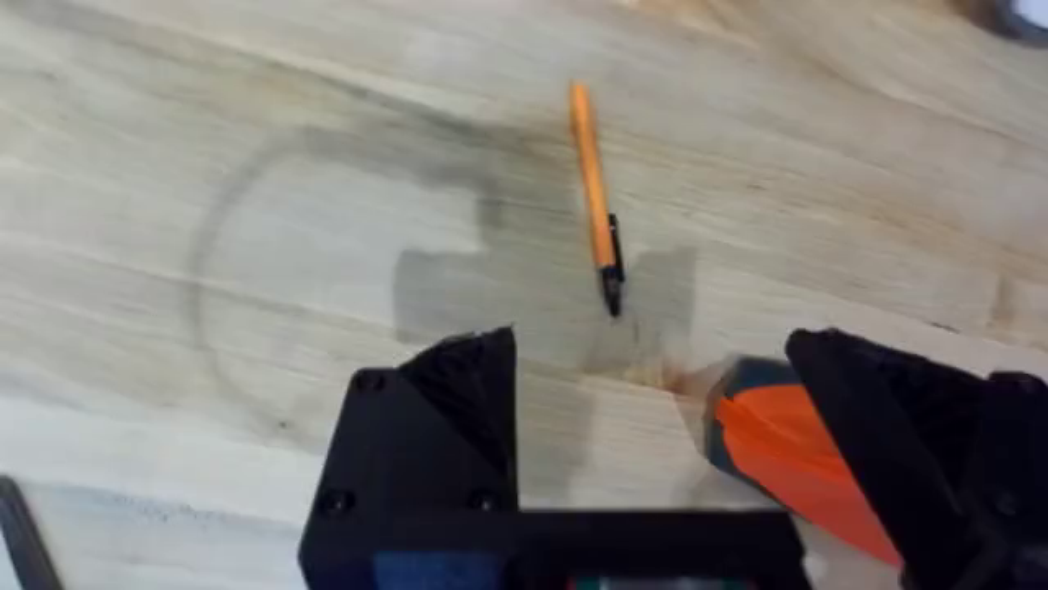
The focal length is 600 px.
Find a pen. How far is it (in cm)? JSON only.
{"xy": [583, 123], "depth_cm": 36.4}
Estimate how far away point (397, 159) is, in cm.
35.8
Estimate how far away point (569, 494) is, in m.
0.40
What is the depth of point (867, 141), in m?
0.40
